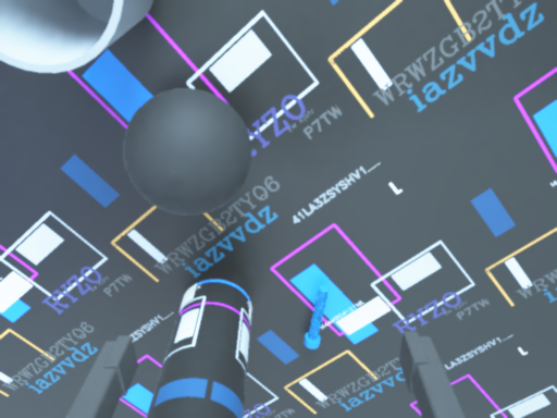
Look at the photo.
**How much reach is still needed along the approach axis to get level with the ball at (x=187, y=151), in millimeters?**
Around 66 mm

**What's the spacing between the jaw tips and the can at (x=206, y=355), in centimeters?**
Around 9.3 cm

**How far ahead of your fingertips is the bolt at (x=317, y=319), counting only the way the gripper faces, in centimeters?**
Around 12.7 cm

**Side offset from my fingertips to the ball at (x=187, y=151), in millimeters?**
Left: 39 mm

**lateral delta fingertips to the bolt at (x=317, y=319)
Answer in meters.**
Right: 0.032 m

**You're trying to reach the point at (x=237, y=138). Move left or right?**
Left

